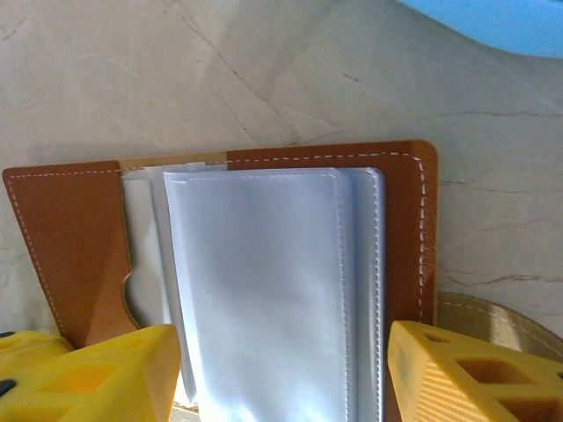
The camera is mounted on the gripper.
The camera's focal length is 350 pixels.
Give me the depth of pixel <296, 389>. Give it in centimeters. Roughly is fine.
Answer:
about 11 centimeters
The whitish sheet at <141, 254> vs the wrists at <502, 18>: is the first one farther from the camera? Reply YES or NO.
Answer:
YES
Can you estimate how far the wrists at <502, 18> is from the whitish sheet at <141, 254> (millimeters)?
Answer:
about 122 millimeters
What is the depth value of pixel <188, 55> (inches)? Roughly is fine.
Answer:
about 4 inches
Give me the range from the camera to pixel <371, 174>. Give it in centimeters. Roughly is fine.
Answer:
about 8 centimeters
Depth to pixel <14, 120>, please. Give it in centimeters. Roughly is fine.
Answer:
about 15 centimeters
